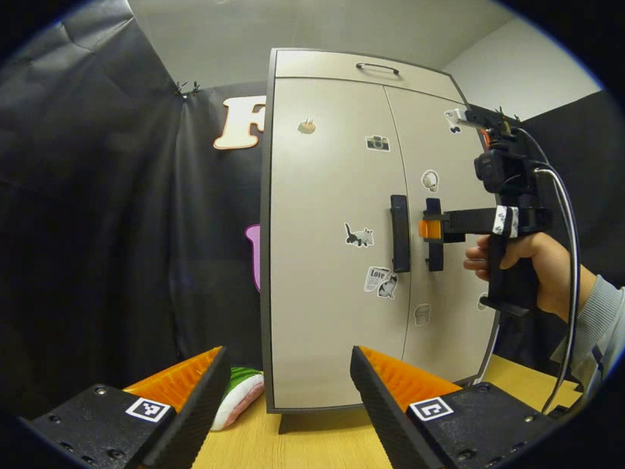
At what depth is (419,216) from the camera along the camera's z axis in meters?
0.42

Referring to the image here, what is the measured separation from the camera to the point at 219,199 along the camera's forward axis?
0.80 m

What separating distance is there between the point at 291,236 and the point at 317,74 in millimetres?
418

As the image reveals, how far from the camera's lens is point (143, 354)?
52.6 centimetres

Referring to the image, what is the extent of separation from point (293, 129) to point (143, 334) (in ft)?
2.47

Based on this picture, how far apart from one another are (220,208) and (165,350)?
2.026ft

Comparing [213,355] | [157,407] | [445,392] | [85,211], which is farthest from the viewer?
[85,211]

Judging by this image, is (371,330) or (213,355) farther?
(371,330)

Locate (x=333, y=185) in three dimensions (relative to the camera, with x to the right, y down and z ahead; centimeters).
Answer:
(3.8, -9.5, 41.2)

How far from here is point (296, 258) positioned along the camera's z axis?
397 millimetres

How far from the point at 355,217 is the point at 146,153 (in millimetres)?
672

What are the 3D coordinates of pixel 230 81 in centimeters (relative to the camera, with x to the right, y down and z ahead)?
(-34.5, -79.2, 85.4)

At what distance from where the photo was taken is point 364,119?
434 millimetres

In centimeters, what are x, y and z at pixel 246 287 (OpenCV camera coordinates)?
(-22.6, 20.7, 79.6)

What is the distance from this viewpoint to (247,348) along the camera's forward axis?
2.585ft

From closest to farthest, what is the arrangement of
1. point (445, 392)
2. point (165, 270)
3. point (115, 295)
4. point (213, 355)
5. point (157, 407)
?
point (157, 407) → point (445, 392) → point (213, 355) → point (115, 295) → point (165, 270)

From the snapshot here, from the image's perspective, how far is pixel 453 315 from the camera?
1.371ft

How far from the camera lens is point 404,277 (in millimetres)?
412

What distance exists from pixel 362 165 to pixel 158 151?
68.7 centimetres

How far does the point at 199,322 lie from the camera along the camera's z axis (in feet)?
2.52

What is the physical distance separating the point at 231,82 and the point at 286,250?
981mm

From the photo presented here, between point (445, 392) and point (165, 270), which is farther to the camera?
point (165, 270)

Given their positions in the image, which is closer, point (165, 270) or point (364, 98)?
point (364, 98)
